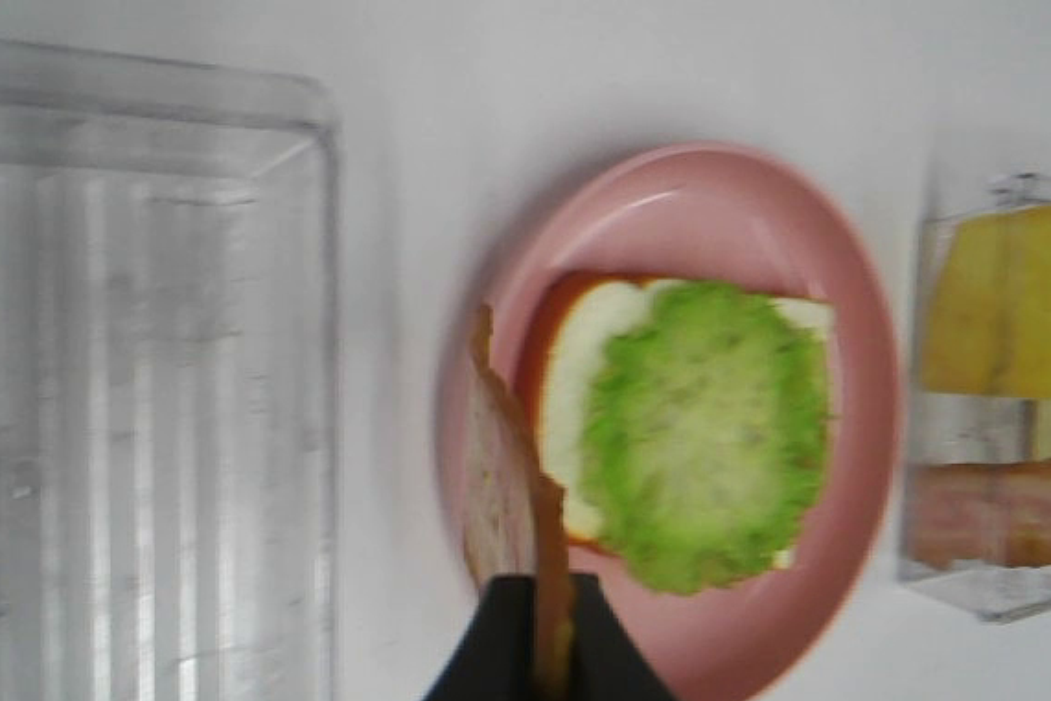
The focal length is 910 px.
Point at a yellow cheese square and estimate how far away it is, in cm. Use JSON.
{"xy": [1020, 286], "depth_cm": 38.5}
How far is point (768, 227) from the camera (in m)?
0.359
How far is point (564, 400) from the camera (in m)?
0.301
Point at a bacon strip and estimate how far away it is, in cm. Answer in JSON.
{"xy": [1040, 514], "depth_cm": 37.9}
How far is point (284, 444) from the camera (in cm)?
27.4
